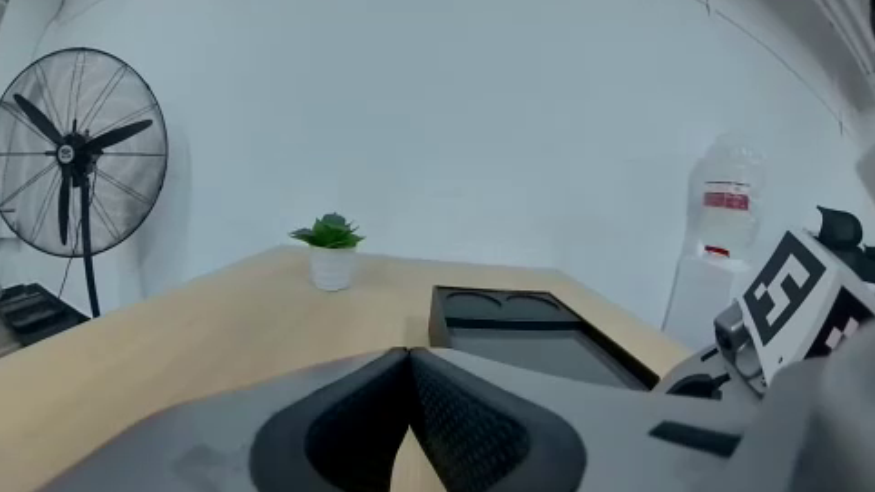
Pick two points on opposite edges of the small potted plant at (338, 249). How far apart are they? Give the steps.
Real size ≈ 11.4 cm
Edges: (311, 262), (362, 238)
Apparent size = sqrt((362 - 311)^2 + (262 - 238)^2) = 56 px
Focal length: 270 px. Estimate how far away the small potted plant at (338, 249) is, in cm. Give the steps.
Depth = focal length * real size / apparent size = 270 * 11.4 / 56 = 55.0 cm
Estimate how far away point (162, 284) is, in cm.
96.2
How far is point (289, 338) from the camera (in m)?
0.348
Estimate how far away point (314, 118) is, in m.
0.878
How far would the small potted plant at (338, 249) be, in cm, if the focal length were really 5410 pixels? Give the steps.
Depth = focal length * real size / apparent size = 5410 * 11.4 / 56 = 1101.3 cm
